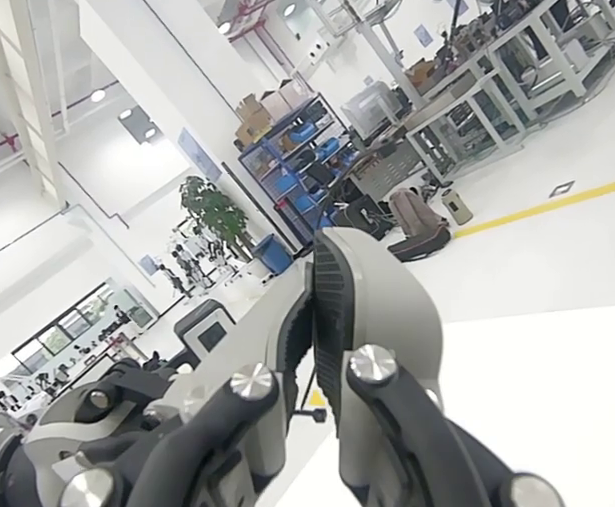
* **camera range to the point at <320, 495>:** 23.4 inches.
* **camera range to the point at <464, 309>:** 87.3 inches.
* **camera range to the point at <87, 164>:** 276.2 inches.
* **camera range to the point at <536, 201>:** 102.8 inches.
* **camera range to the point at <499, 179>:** 132.4 inches.
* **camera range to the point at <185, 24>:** 186.4 inches.
